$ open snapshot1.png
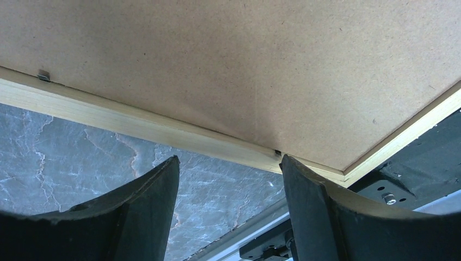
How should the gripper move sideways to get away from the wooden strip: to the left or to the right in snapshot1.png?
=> right
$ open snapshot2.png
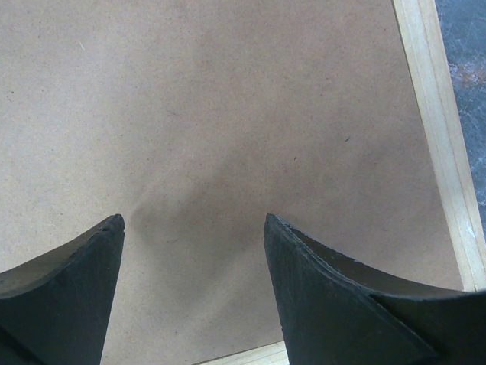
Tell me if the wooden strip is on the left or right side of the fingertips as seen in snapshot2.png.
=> right
